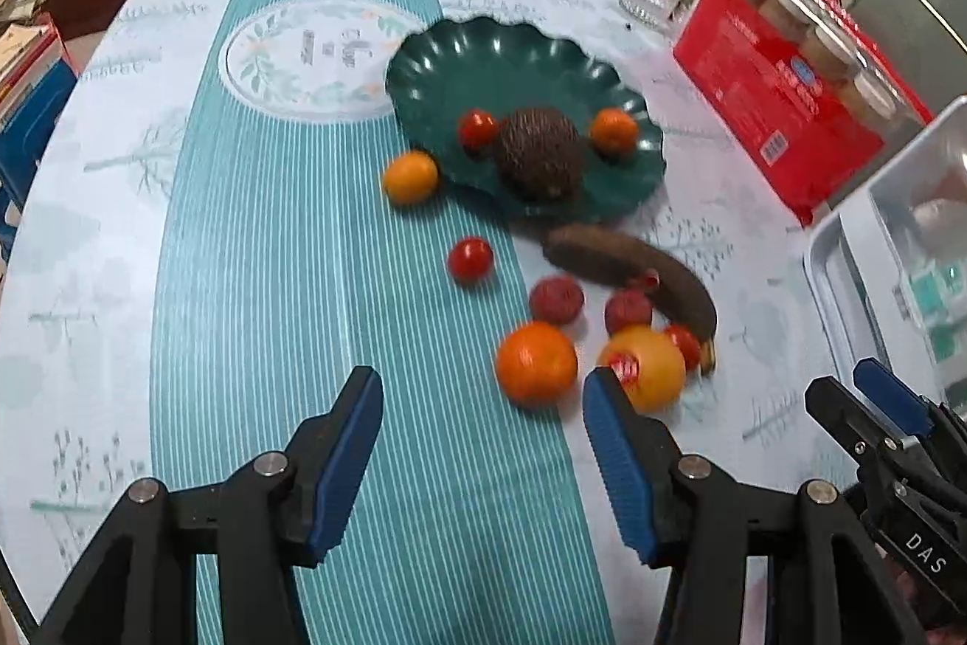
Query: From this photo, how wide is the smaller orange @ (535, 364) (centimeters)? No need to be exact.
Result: I'd put it at 4 centimeters.
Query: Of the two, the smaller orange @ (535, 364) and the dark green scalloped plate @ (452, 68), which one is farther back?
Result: The dark green scalloped plate is farther.
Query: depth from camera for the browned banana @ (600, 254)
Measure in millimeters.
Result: Looks like 288 millimeters.
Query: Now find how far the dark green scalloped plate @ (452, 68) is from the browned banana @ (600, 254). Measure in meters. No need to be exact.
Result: 0.21 meters or so.
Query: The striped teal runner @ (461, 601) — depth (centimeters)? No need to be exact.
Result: 19 centimeters.
